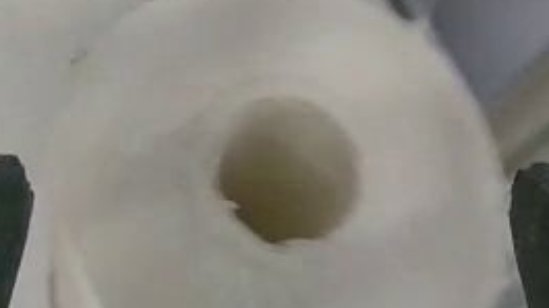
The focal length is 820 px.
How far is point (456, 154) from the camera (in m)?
0.21
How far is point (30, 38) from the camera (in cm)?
30.5
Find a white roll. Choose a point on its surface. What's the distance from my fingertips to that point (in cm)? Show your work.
Where the fingertips would meet: pixel (284, 171), depth ≈ 14.9 cm
White roll: pixel (274, 211), depth ≈ 21.0 cm
Ahead = object depth − fingertip depth = 21.0 − 14.9 = 6.1 cm
Right of the fingertips ≈ -0.4 cm
Down from the fingertips ≈ 1.8 cm
Total distance = √(ahead² + right² + down²) = √(6.1² + (-0.4)² + 1.8²) = 6.4 cm
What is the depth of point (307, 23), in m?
0.21
